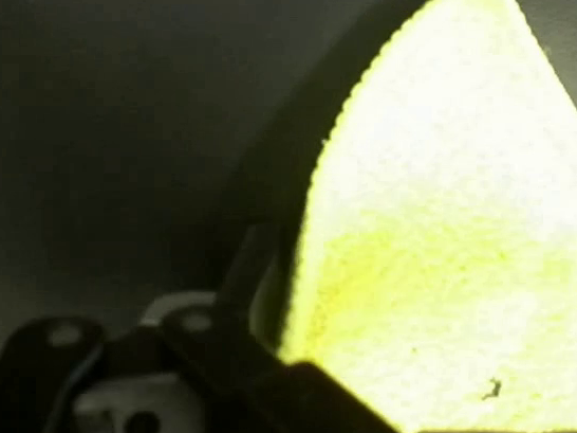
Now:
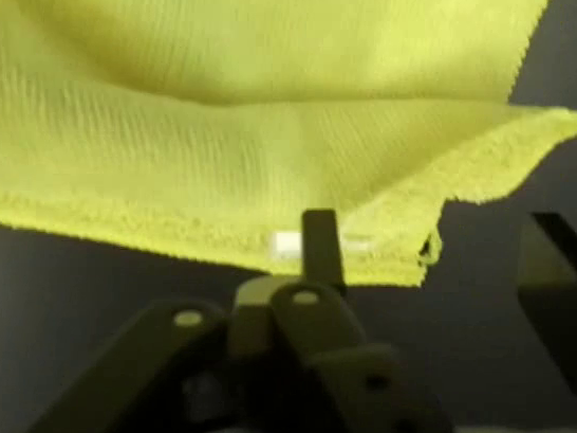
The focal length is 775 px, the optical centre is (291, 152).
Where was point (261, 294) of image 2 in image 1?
on the gripper
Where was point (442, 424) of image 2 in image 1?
on the gripper
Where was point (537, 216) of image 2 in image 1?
on the gripper
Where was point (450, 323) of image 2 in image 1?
out of view
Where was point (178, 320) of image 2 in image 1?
on the gripper
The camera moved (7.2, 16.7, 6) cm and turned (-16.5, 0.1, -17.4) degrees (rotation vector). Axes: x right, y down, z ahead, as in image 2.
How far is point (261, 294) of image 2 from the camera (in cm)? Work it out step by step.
Match in image 1: it moves with the camera, so can't triangulate
Depth by eye ≈ 14.5 cm
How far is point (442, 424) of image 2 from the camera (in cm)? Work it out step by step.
Match in image 1: it moves with the camera, so can't triangulate
Depth by eye ≈ 9.1 cm
